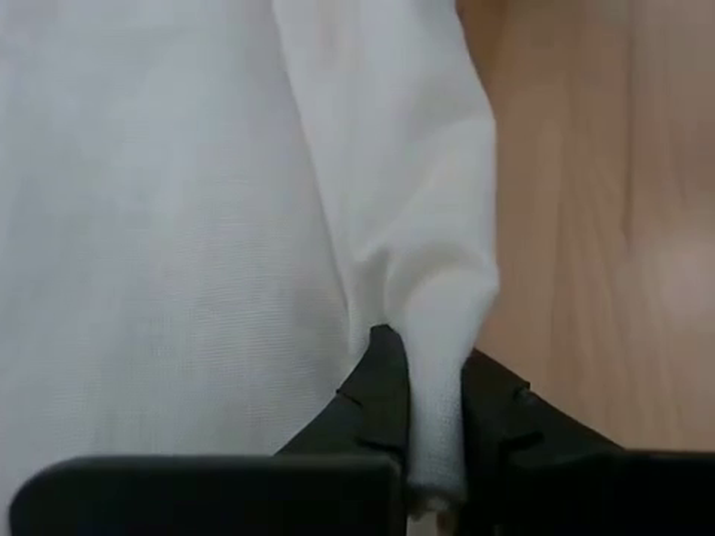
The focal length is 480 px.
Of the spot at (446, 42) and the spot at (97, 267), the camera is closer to the spot at (97, 267).
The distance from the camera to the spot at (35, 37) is 13cm.
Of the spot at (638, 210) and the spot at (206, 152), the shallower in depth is the spot at (206, 152).
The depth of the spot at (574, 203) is 15cm.
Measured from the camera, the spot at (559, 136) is 16cm away.
